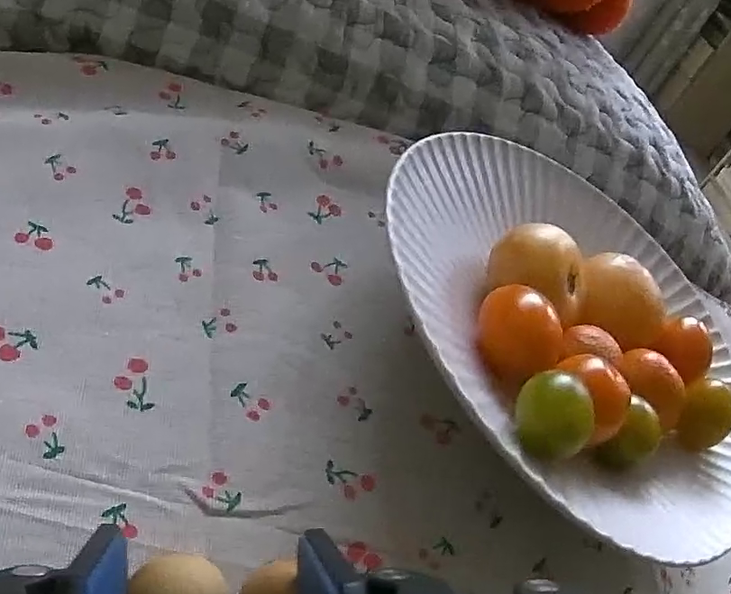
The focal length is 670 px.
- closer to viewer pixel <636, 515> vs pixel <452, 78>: pixel <636, 515>
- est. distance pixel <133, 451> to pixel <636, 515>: 7.0 inches
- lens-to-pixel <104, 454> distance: 7.0 inches
